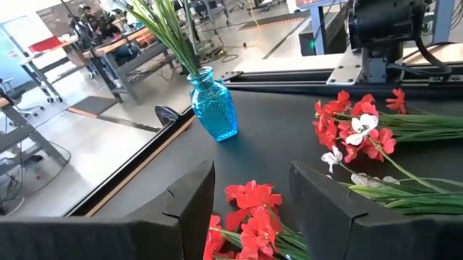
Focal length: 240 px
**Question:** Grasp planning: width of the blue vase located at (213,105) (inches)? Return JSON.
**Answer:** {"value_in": 2.6}

